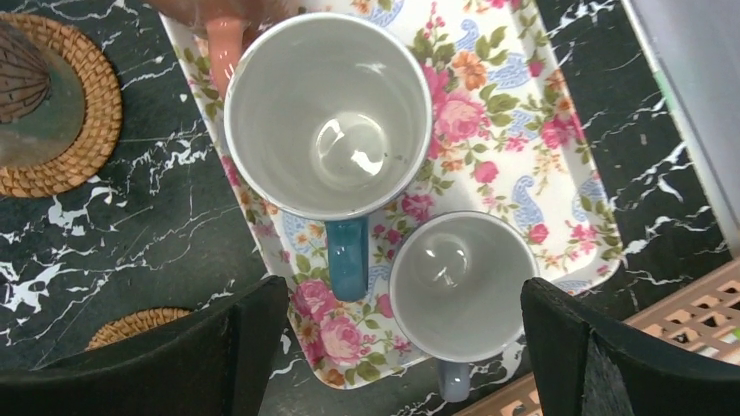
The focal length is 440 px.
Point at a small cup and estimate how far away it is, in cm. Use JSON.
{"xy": [463, 265], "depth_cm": 27.6}
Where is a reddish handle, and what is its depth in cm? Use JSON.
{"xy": [225, 29], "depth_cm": 18.7}
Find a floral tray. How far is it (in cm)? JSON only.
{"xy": [507, 169], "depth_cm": 28.4}
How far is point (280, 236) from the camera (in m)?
0.272
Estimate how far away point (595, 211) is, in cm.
28.5
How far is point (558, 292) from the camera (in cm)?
12.5
